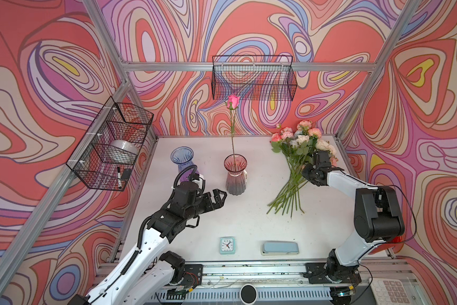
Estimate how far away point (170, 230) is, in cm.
50.9
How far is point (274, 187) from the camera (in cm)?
99.6
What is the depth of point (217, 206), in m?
0.672
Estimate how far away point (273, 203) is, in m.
0.932
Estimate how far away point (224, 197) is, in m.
0.719
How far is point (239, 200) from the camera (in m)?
0.953
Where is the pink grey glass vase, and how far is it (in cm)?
(235, 164), 89.3 cm
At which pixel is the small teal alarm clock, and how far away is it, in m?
(226, 242), 0.805 m
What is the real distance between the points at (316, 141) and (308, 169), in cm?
24.6
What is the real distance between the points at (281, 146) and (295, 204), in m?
0.370
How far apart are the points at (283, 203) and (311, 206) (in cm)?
13.5
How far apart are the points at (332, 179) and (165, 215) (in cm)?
55.3
